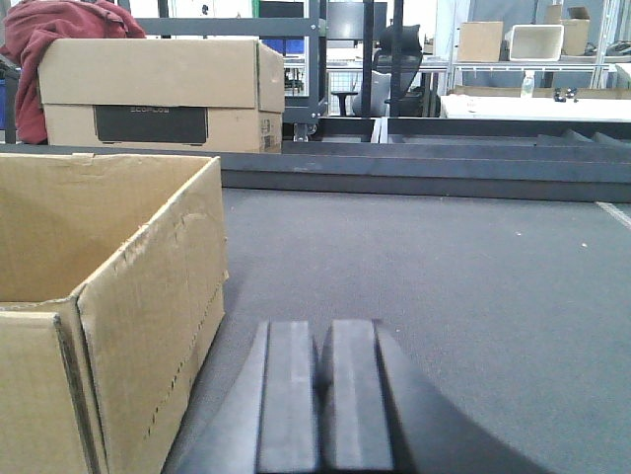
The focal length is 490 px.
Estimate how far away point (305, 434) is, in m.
0.074
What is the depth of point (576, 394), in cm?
46.0
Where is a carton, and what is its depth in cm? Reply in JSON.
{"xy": [165, 94], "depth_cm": 101.7}
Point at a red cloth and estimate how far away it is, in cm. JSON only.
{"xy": [35, 24], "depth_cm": 105.5}
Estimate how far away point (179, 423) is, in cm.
41.7
